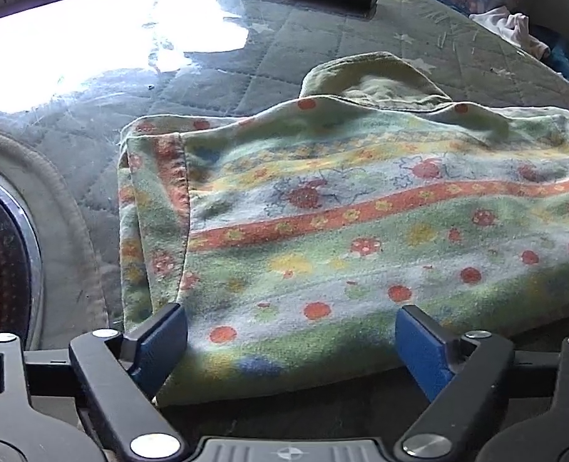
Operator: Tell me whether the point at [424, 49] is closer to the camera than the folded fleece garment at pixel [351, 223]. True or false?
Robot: false
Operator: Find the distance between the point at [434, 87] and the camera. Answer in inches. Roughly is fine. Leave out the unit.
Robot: 12
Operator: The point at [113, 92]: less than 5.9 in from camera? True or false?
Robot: false
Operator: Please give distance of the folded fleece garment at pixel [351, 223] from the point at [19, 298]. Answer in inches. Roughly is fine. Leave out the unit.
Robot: 6
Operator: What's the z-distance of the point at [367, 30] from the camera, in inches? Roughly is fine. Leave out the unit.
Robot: 16
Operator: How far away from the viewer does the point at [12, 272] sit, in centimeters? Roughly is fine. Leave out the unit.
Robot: 20
